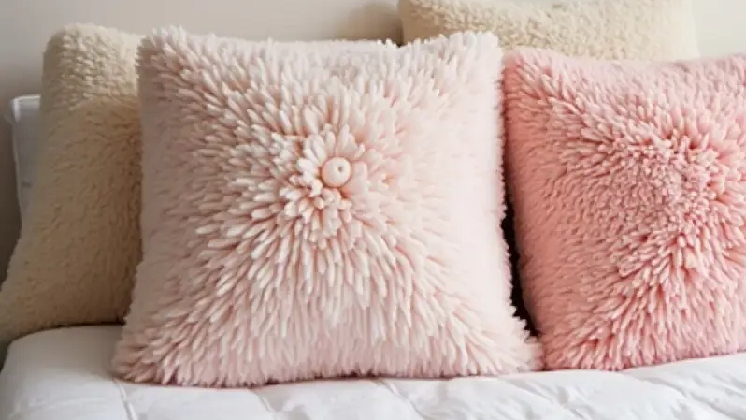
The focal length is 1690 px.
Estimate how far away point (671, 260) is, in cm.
205.8
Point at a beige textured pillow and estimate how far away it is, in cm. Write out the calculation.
Position in the image: (563, 22)
Endpoints: (399, 14), (692, 28)
Apparent span = √((692 - 399)² + (28 - 14)²) = 293 px
Actual span ≈ 42.9 cm
Distance from the camera = focal length × actual span / apparent span = 1690 × 42.9 / 293 = 247.4 cm
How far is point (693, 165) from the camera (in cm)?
209.5
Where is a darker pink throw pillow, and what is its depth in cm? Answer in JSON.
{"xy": [682, 209], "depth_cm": 207.3}
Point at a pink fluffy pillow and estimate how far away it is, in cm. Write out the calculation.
Position in the image: (320, 213)
Endpoints: (145, 222), (501, 205)
Apparent span = √((501 - 145)² + (222 - 205)²) = 356 px
Actual span ≈ 41.4 cm
Distance from the camera = focal length × actual span / apparent span = 1690 × 41.4 / 356 = 196.5 cm
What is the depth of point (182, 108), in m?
1.988
